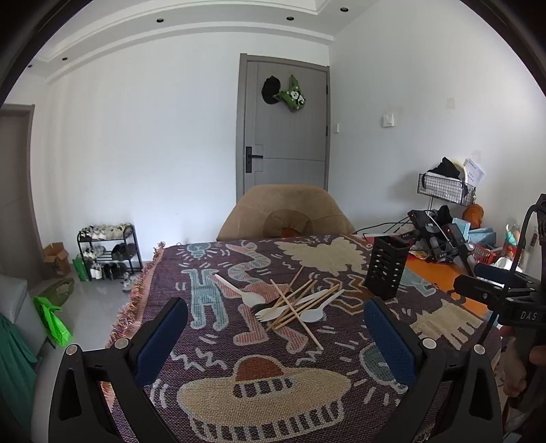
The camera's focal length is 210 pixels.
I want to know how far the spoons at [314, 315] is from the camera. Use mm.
Close to 353 millimeters.

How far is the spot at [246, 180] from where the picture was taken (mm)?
1810 millimeters, roughly.

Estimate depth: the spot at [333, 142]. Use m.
Its depth is about 1.783 meters.

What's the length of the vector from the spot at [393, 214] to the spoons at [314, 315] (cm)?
About 108.2 centimeters apart.

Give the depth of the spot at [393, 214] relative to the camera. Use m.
The spot at [393, 214] sits about 1.158 meters away.

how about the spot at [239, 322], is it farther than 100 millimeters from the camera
yes

